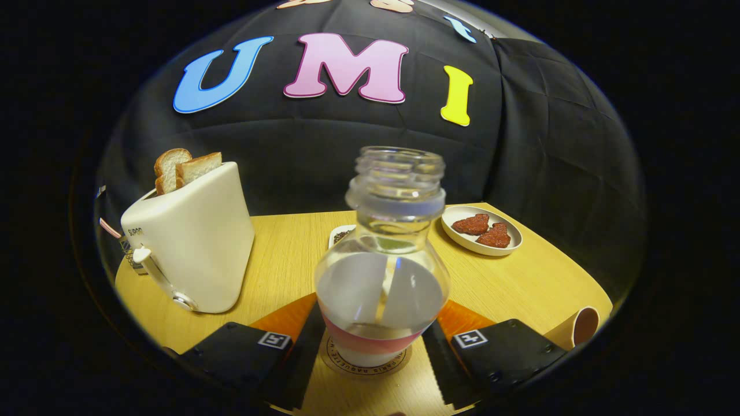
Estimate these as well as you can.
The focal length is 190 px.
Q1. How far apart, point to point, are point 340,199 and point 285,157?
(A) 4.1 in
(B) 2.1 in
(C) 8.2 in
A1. (C) 8.2 in

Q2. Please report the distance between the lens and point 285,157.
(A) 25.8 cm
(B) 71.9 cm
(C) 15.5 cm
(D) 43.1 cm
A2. (D) 43.1 cm

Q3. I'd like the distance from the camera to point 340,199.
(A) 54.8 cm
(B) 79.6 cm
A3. (A) 54.8 cm

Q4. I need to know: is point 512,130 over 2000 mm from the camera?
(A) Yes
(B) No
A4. (B) No

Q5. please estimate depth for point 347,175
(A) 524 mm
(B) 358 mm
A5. (A) 524 mm

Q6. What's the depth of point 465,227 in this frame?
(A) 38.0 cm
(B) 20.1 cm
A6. (A) 38.0 cm

